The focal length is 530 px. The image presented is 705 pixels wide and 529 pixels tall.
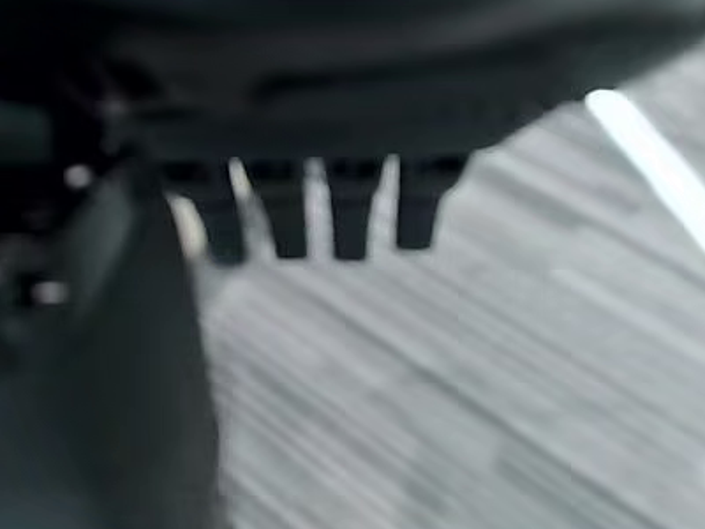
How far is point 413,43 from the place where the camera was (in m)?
0.051

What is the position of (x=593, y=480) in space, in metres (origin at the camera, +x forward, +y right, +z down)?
(0.548, 0.247, 0.222)

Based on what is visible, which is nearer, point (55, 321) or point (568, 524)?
point (55, 321)

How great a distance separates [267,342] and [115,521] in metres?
0.532

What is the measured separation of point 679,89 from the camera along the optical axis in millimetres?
728

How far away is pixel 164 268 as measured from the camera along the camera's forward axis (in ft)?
0.287

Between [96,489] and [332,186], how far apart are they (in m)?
0.068

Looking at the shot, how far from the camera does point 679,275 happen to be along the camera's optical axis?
0.632 meters

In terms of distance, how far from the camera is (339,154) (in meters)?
0.074

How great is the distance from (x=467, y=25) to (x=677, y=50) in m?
0.029

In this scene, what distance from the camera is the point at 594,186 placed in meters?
0.678

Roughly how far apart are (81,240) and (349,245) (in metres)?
0.071

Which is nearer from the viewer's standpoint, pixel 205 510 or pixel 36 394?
pixel 36 394

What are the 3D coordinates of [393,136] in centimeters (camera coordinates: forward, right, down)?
(6.8, 0.5, -1.7)

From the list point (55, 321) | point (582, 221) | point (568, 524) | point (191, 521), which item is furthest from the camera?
point (582, 221)

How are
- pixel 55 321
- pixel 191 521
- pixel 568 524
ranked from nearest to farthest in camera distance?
pixel 55 321
pixel 191 521
pixel 568 524

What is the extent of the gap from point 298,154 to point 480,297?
22.66 inches

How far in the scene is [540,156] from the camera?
2.283 ft

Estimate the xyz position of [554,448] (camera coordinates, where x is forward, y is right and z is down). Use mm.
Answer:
(560, 212, 194)

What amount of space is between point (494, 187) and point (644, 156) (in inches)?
7.99

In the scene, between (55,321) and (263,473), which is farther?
(263,473)

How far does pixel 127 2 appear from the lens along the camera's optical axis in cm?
4.6

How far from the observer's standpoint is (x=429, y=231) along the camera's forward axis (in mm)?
129
